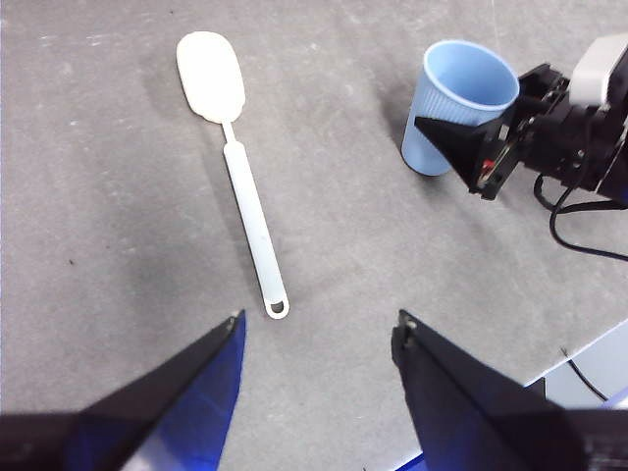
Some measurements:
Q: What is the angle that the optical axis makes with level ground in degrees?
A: roughly 62°
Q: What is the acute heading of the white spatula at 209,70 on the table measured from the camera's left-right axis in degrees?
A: roughly 70°
